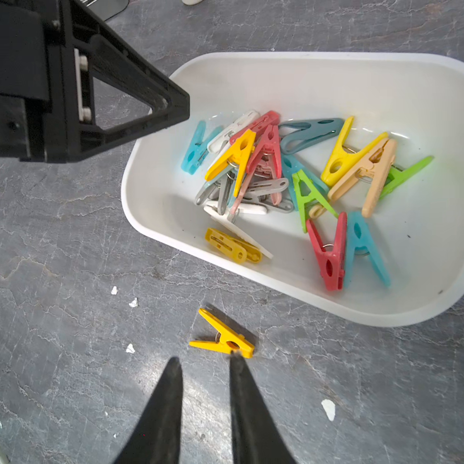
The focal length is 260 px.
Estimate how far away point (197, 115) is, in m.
0.275
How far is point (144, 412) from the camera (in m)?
0.072
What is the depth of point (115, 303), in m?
0.286
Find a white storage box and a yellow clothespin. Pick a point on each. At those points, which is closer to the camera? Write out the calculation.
White storage box: at (423, 97), depth ≈ 17.9 cm
Yellow clothespin: at (229, 342), depth ≈ 22.2 cm
Comparison: 17.9 < 22.2
Closer to the camera: white storage box
